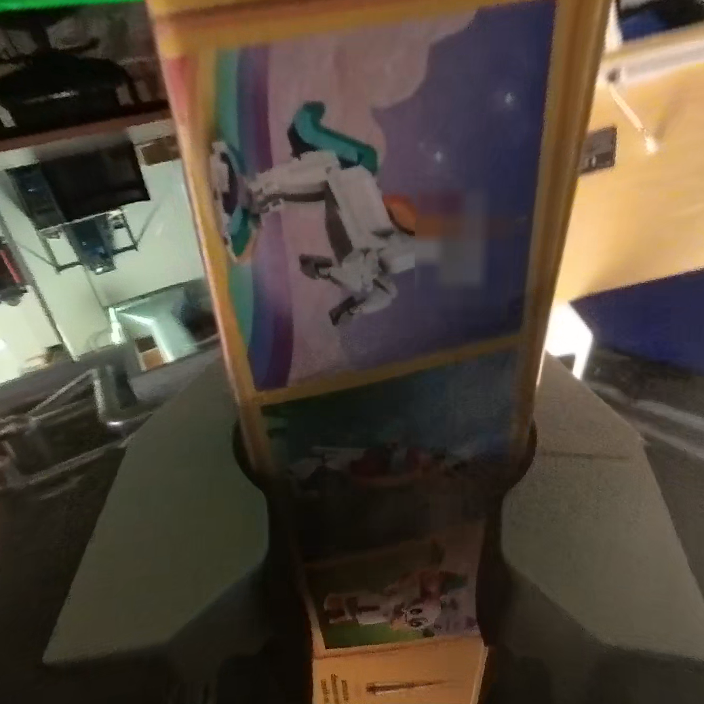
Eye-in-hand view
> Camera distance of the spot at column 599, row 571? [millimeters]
Its depth is about 68 mm.
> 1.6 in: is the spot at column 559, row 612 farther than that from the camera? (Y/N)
Y
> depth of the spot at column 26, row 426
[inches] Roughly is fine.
That's 197 in.
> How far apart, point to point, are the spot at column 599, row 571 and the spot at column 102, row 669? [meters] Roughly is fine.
They're about 0.06 m apart.
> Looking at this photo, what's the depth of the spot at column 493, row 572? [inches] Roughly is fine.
Looks like 3 in.
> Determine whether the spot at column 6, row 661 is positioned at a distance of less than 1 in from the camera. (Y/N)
N
